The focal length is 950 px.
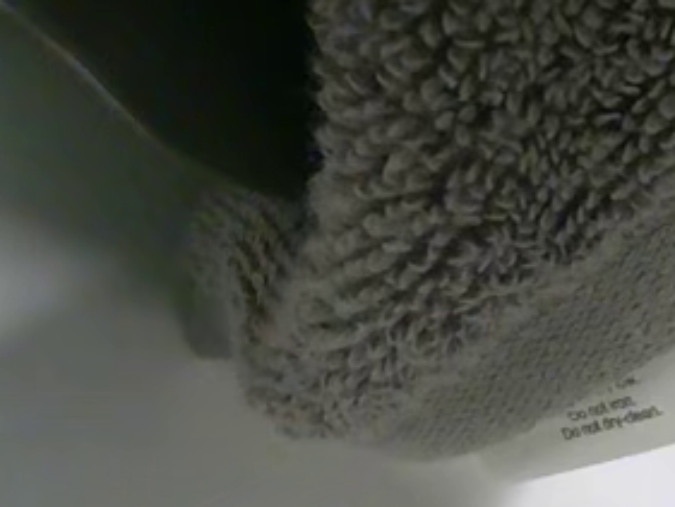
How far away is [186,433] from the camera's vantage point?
179 mm

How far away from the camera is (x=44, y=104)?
0.203 m

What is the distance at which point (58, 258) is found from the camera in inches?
7.28

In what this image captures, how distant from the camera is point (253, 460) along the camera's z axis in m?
0.183

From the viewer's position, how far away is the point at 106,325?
18.3 cm

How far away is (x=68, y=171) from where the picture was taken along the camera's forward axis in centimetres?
19.8

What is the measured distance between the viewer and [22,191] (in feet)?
0.619
